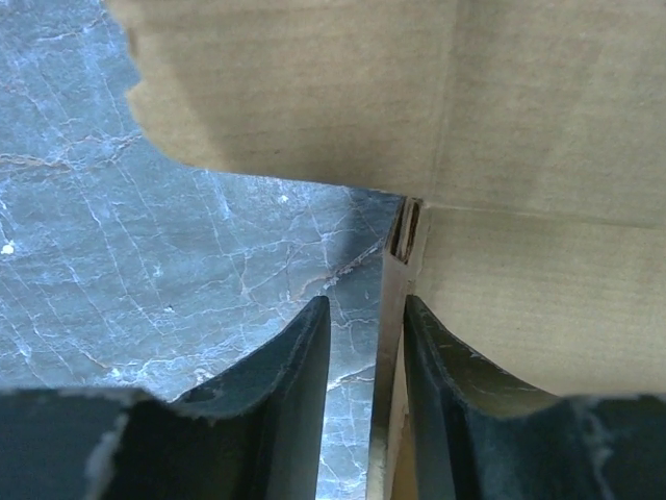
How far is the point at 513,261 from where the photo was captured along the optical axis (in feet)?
0.462

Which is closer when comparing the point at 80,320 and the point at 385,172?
the point at 385,172

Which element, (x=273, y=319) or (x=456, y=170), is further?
(x=273, y=319)

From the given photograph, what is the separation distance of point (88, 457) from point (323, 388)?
0.101m

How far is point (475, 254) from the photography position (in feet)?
0.468

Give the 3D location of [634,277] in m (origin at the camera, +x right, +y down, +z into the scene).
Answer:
(0.097, 0.009, 0.137)

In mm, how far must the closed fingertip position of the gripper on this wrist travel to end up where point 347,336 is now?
20

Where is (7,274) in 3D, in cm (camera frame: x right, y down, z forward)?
(-11.6, 0.9, 17.1)

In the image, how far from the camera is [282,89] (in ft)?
0.433

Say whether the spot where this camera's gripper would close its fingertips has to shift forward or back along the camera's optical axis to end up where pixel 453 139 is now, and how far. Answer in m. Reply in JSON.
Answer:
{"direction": "back", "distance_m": 0.020}

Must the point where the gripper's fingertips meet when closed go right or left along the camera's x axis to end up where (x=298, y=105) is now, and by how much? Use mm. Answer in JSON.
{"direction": "left", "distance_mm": 21}

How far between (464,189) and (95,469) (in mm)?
123

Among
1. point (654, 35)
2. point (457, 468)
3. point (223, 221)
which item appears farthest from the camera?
point (223, 221)

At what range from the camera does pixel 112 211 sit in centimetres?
15.6

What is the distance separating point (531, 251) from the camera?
139 millimetres

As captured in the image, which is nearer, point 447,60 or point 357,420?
point 447,60

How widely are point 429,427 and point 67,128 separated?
0.139 m

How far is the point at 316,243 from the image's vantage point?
5.96 inches

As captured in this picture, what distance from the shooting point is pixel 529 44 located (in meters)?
0.116

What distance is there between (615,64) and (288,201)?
102 mm

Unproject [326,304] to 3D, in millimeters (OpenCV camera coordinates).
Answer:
(-2, 17, 138)

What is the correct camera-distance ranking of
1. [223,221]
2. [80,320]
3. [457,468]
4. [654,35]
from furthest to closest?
[80,320] → [223,221] → [654,35] → [457,468]

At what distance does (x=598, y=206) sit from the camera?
131 mm

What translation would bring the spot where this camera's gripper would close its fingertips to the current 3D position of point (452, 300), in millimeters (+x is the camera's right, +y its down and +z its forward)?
(30, -2, 1)

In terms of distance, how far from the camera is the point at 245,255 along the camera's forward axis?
0.156 metres

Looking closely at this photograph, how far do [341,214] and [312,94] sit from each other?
1.49 inches

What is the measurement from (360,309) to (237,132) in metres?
0.071
